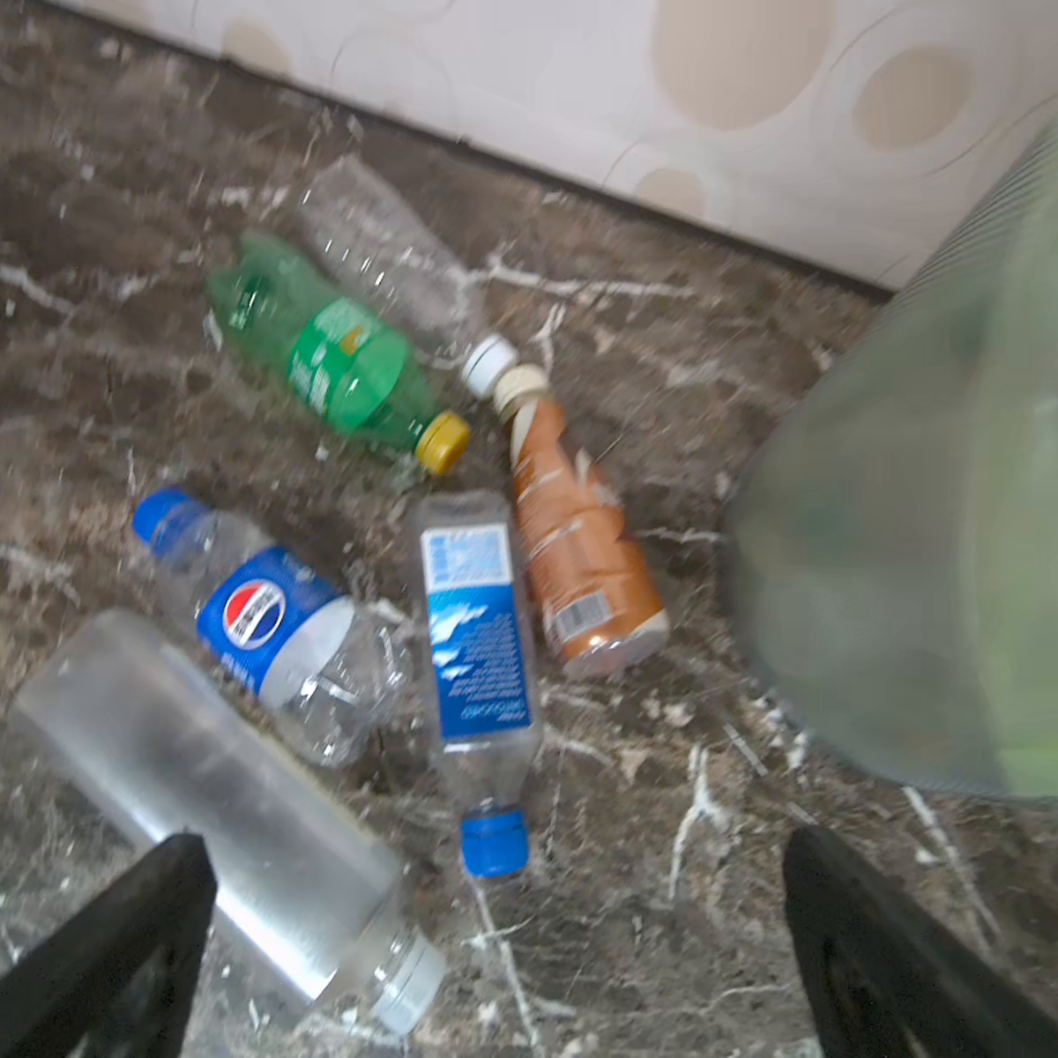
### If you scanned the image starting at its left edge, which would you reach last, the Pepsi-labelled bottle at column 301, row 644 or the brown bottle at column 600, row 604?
The brown bottle.

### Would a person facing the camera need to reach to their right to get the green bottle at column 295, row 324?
Yes.

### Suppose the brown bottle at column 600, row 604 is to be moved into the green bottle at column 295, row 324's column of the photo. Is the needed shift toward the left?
Yes.

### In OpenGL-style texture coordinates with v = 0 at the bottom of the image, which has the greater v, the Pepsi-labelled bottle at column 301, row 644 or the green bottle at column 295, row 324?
The green bottle.

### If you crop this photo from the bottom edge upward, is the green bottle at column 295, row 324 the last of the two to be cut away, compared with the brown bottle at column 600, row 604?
Yes.

